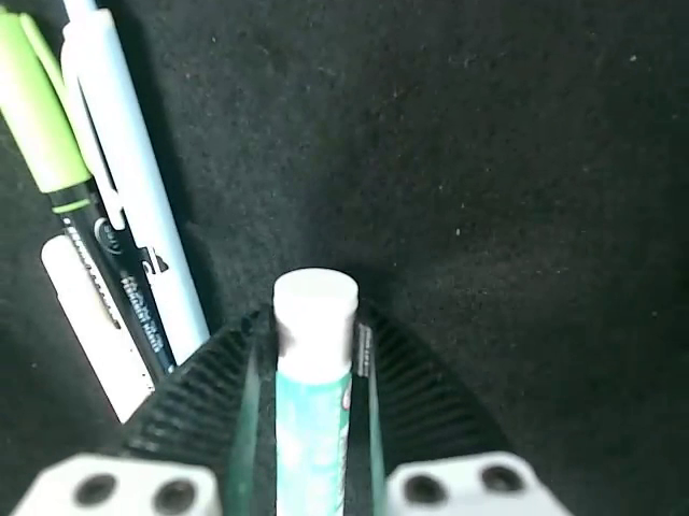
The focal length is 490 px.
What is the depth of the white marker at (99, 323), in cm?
15.3
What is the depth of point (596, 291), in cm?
13.7
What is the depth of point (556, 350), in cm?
14.6
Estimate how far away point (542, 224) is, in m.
0.129
